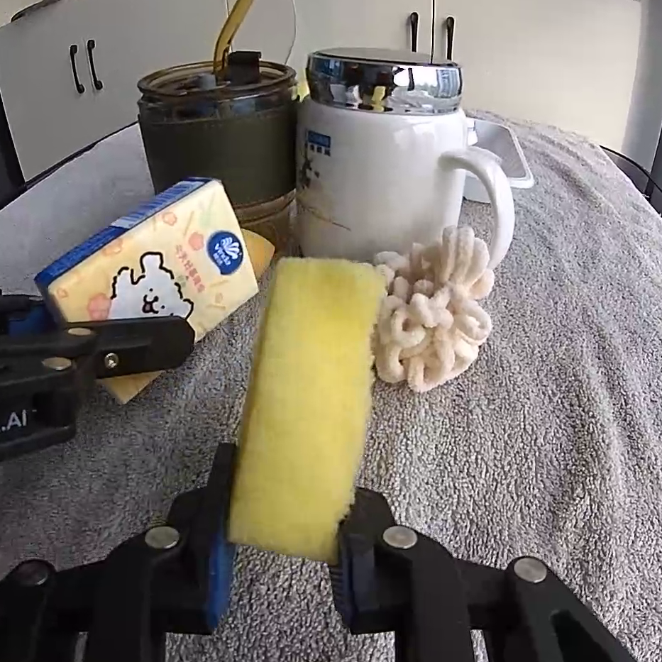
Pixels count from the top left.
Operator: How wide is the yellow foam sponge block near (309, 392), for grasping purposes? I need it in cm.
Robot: about 2.5 centimeters
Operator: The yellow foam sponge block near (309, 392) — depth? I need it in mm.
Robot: about 87 millimeters
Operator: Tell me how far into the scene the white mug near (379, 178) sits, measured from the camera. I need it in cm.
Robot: about 17.3 centimeters
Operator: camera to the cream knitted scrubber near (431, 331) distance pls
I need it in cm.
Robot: about 15.7 centimeters
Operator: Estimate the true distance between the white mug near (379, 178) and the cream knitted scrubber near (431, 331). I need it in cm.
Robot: about 7.0 centimeters
